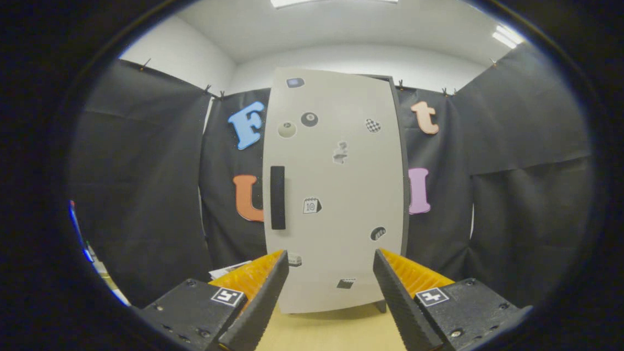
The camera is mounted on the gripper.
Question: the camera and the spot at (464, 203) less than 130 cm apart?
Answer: yes

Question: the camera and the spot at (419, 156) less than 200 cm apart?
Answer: yes

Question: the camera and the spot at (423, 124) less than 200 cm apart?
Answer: yes

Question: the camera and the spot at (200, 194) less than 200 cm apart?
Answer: yes

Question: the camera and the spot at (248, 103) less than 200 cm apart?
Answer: yes

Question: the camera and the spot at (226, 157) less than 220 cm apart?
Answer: yes

